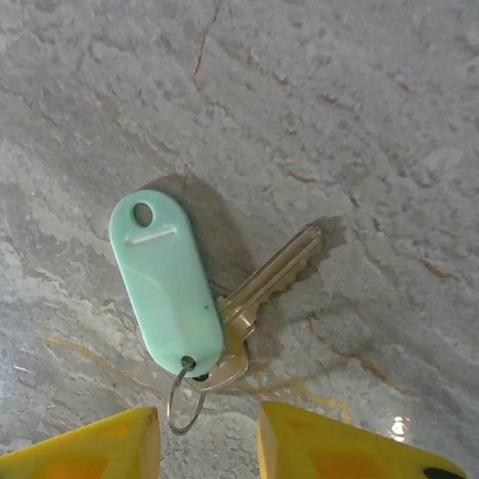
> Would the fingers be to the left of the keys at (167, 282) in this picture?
No
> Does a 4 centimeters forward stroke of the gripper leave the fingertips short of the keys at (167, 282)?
No
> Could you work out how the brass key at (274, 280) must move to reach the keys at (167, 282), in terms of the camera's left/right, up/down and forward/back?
Left: 2.6 centimeters, then down: 0.1 centimeters, then forward: 0.7 centimeters
